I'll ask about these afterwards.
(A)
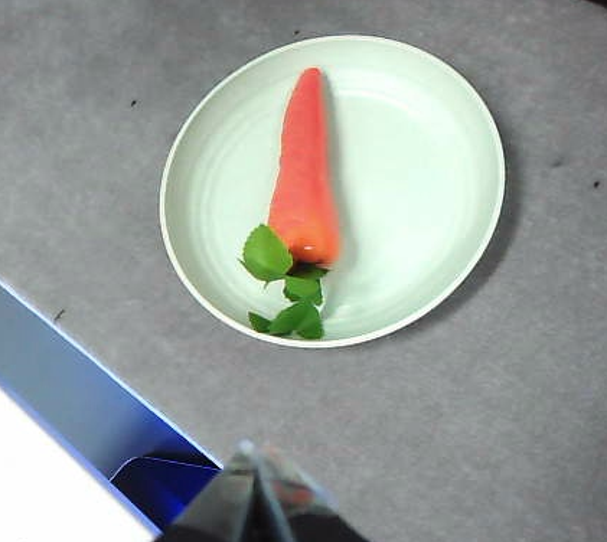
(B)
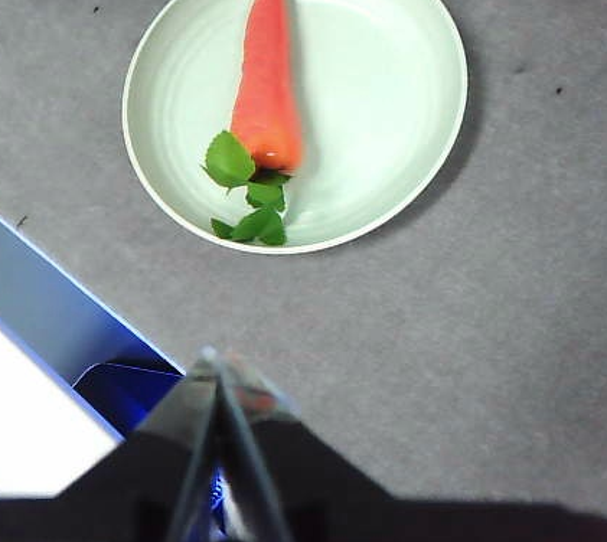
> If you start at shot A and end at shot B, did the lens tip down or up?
down
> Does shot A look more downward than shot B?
no
